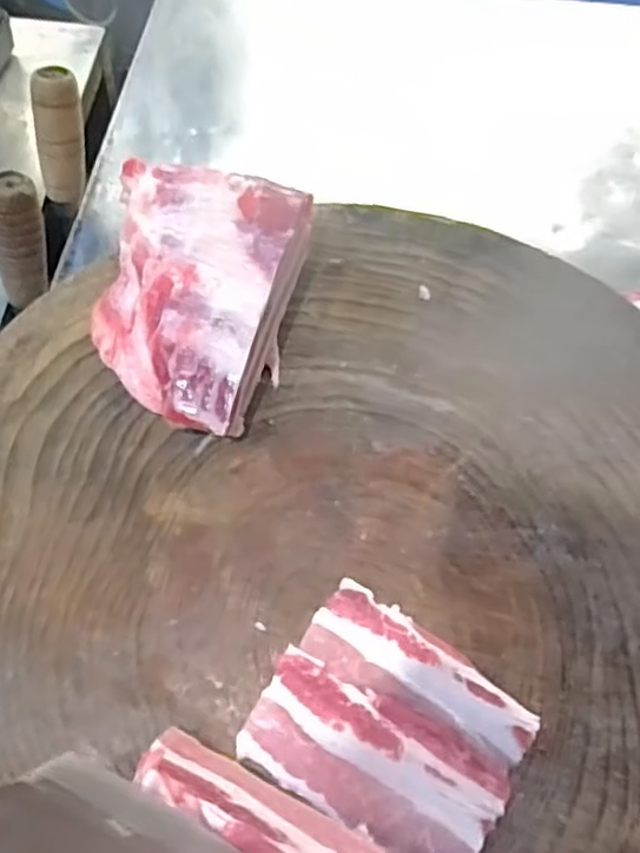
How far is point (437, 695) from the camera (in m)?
0.306
